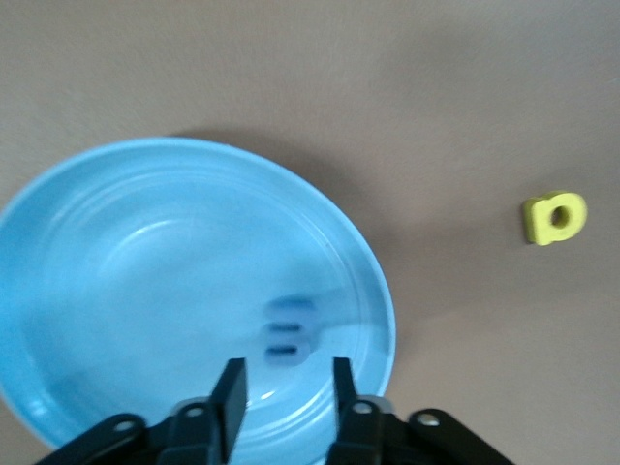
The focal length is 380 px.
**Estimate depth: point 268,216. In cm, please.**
I'd say 17.7 centimetres.

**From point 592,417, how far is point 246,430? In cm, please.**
Around 21.0 centimetres, point to point.

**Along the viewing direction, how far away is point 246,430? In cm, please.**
Approximately 21.8 centimetres.

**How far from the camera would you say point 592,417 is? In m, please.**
Somewhere near 0.228 metres.

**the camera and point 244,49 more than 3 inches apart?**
yes

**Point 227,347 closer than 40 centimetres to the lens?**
yes

